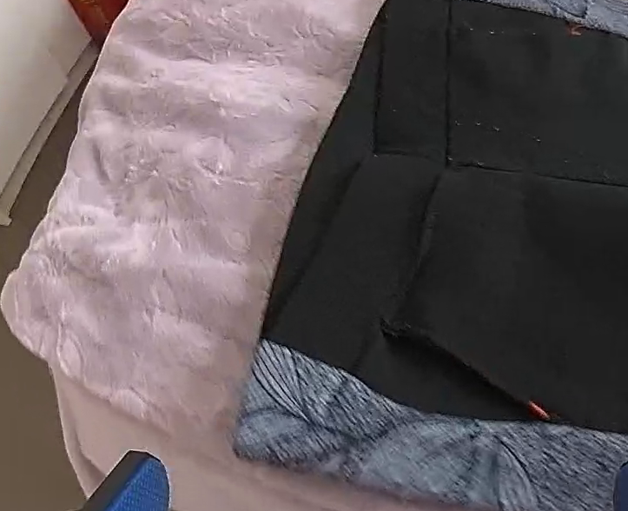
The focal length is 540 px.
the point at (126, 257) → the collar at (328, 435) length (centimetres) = no collar visible
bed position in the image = (175, 127)
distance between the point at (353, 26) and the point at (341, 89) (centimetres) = 6
